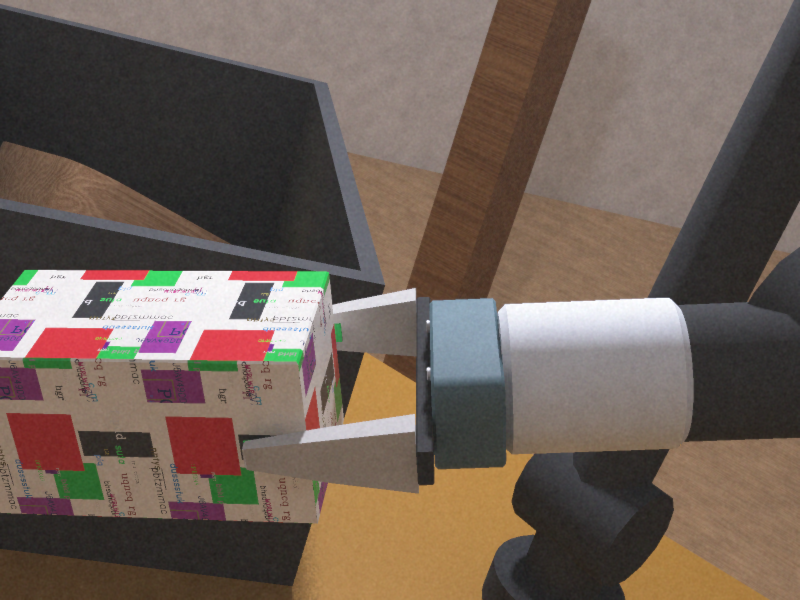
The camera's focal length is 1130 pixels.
Q1. What's the depth of the box at pixel (162, 391) in this frame?
1) 41.3 cm
2) 22.8 cm
3) 74.7 cm
4) 12.6 cm
A1. 1)

Q2. From this vantage point, how far off is the point at (496, 221)?
1) 485.2 cm
2) 245.6 cm
A2. 2)

Q3. depth of the point at (384, 209)
1) 364.4 cm
2) 126.8 cm
3) 215.0 cm
A3. 1)

Q4. Please tell me whether the point at (187, 530) or the point at (760, 23) is farther from the camera.
1) the point at (760, 23)
2) the point at (187, 530)
A4. 1)

Q5. Give the depth of the point at (132, 202) relative to the camera.
1) 75.7 cm
2) 343.7 cm
3) 125.4 cm
4) 207.6 cm
A5. 1)

Q6. What is the distance between the camera and the point at (202, 251)?
1) 61.3 cm
2) 38.7 cm
A6. 1)

Q7. how far is it the point at (384, 209) to the box at pixel (162, 391)
1) 149.2 cm
2) 324.7 cm
3) 706.8 cm
A7. 2)

